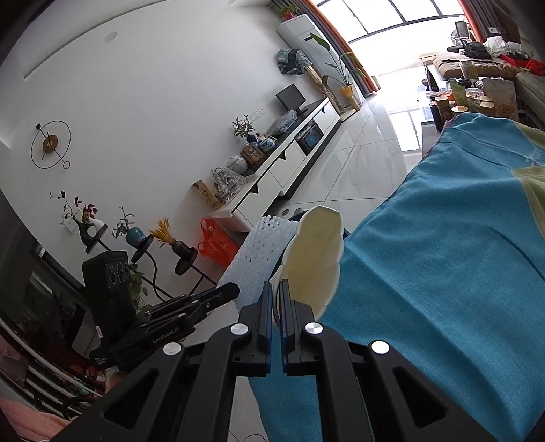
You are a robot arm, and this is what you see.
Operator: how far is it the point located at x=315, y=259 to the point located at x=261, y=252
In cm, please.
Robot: Around 9.6 centimetres
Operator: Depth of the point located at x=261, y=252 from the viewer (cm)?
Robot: Around 22.0 centimetres
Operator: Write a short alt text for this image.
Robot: A black gripper with a pale object at its tips beside a blue-covered surface in a tilted view of a living space.
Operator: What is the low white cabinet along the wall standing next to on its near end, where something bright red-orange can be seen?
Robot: A red-orange bag-like item is next to the near end of the cabinet.
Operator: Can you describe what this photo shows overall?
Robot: A tilted view of a bright room shows a black gripper in the foreground, in front of a large surface covered with blue cloth. A pale, rounded object is at the gripper's tips. Behind it are a low white cabinet with assorted items on top, potted plants, a glossy tiled floor and a window.
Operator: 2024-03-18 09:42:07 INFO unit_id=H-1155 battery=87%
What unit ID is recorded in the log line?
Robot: The unit ID in the log line is H-1155.
